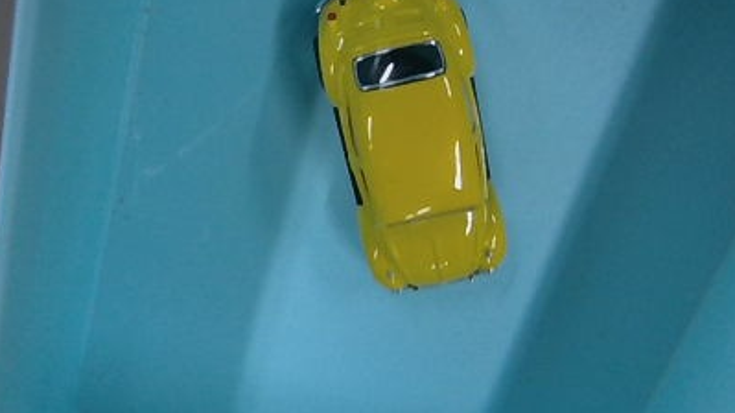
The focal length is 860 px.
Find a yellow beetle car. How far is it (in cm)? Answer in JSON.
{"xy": [395, 63], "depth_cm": 24.5}
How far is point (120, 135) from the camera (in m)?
0.282
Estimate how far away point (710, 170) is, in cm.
29.4
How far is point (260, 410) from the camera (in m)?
0.332
